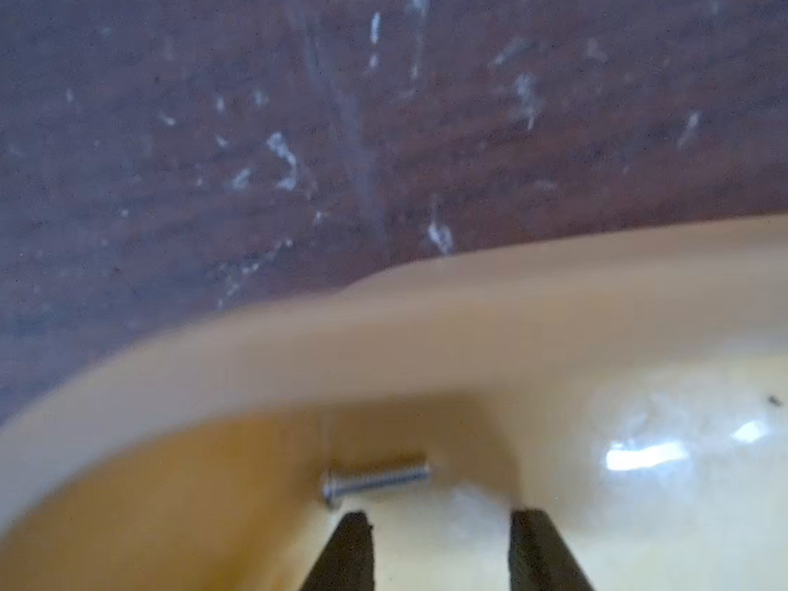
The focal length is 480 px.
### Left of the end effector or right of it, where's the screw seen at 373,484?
left

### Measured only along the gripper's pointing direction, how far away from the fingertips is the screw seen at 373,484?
1.1 cm

